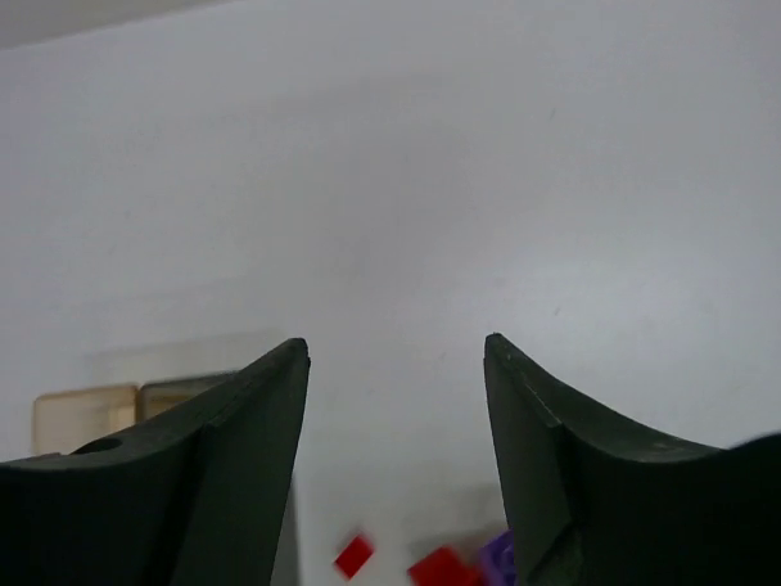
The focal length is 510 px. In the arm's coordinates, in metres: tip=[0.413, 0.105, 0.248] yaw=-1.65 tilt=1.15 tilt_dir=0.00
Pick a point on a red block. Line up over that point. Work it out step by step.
Red block: pixel (357, 550)
Going straight down, the gripper lands at: (462, 388)
Error right in the picture: about -0.076 m
Error up in the picture: about -0.107 m
Picture right, in the arm's axes = (cos(yaw), sin(yaw)) = (cos(-1.65), sin(-1.65)) = (-0.079, -0.997)
Picture up, in the arm's axes = (-sin(yaw), cos(yaw)) = (0.997, -0.079)
Move = error right * picture right + error up * picture up = -0.076 * (-0.079, -0.997) + (-0.107) * (0.997, -0.079) = (-0.101, 0.084) m
Goal = tip + move = (0.413, 0.105) + (-0.101, 0.084) = (0.312, 0.189) m
Distance to move = sqrt((-0.101)^2 + 0.084^2) = 0.131 m
Lined up before moving (within 0.02 m)? 0.131 >= 0.02, so no
